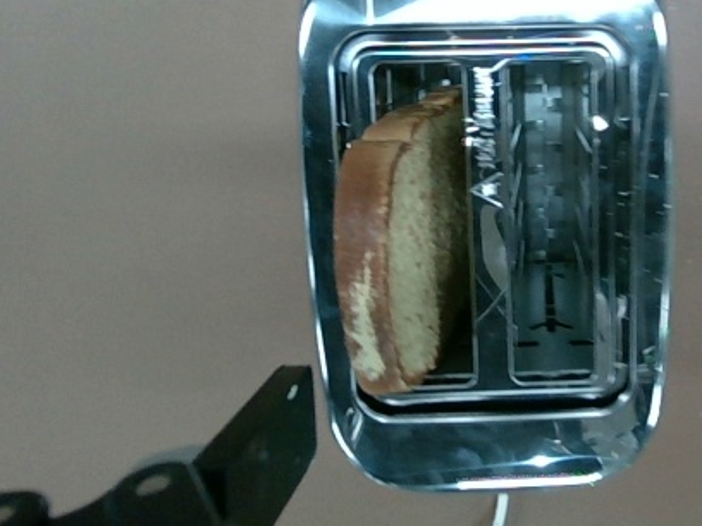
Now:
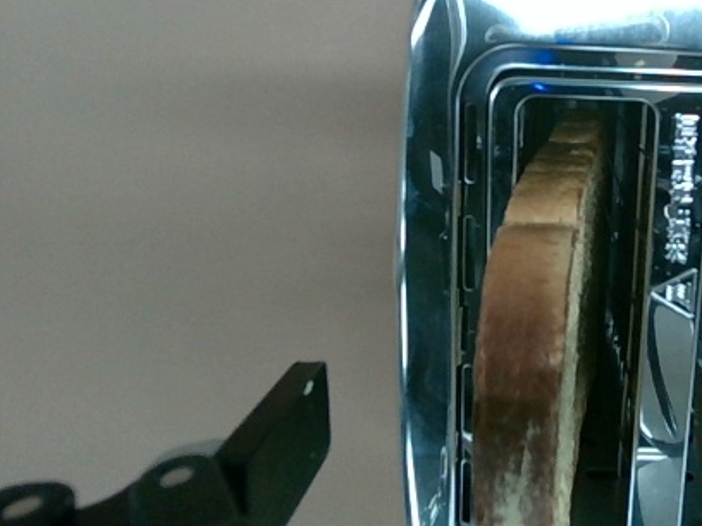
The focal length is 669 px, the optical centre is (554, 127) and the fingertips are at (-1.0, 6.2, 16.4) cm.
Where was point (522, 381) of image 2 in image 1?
[361, 224]
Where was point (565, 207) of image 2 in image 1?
[402, 131]
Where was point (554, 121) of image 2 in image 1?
[418, 89]
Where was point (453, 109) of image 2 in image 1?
[329, 73]
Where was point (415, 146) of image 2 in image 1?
[307, 101]
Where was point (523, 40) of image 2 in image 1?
[371, 26]
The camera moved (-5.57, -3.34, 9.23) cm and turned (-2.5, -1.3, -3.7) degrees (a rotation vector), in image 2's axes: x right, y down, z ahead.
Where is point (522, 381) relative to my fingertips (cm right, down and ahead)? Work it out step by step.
In image 1: (361, 224)
Lens distortion: small
Without the rotation = (361, 224) rotated by (2.5, 1.3, 3.7) degrees = (373, 182)
Shift in y = 182 - 381 = -199 px
Pixels from centre = 182 - 127 = 55 px
Depth = (focal length * move down - pixels from centre * move ahead) / shift = (669 * (-3.34) - 55 * 9.23) / (-199) = (-2234.46 - 507.65) / (-199) = -2742.11 / (-199) = 13.8 cm
Right of the camera = (x - centre x) * depth / focal length = (522 - 554) * 13.8 / 669 = -0.7 cm
Down from the camera = (y - centre y) * depth / focal length = (381 - 127) * 13.8 / 669 = 5.2 cm
Offset = (right, down, depth) - fingertips = (-0.7, 5.2, 13.8) - (-1.0, 6.2, 16.4) = (0.3, -1.0, -2.6) cm
If I closed now, would that point be between the fingertips? maybe
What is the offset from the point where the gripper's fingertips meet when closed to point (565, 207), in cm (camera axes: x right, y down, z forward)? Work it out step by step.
In image 1: (402, 131)
Lens distortion: small
Without the rotation = (402, 131) rotated by (2.5, 1.3, 3.7) degrees = (419, 93)
Shift in x = 419 - 565 = -146 px
Pixels from centre = 419 - 554 = -135 px
Depth = (focal length * move right - pixels from centre * move ahead) / shift = (669 * (-5.57) - (-135) * 9.23) / (-146) = (-3726.33 - (-1246.05)) / (-146) = -2480.28 / (-146) = 17.0 cm
Right of the camera = (x - centre x) * depth / focal length = (565 - 554) * 17.0 / 669 = 0.3 cm
Down from the camera = (y - centre y) * depth / focal length = (207 - 127) * 17.0 / 669 = 2.0 cm
Offset = (right, down, depth) - fingertips = (0.3, 2.0, 17.0) - (-1.0, 6.2, 16.4) = (1.3, -4.2, 0.6) cm
If I closed now, would that point be between the fingertips? no
